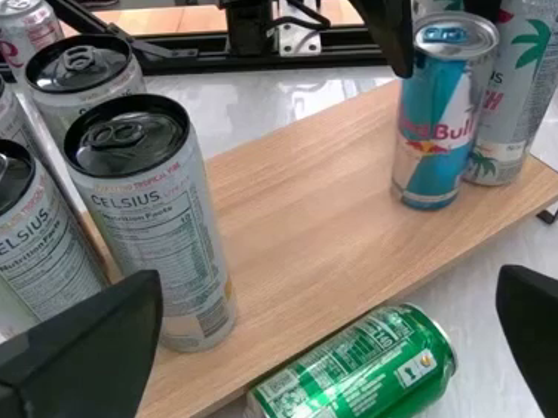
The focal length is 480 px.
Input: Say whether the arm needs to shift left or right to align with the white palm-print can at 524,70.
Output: Right
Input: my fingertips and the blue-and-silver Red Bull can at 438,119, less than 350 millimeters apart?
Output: Yes
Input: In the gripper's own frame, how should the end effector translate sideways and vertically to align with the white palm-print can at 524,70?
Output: 5.6 inches right and 1.4 inches up
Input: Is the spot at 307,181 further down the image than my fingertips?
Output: No
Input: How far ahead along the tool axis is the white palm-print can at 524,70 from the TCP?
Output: Approx. 8.4 inches
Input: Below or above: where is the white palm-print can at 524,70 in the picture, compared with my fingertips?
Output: Above
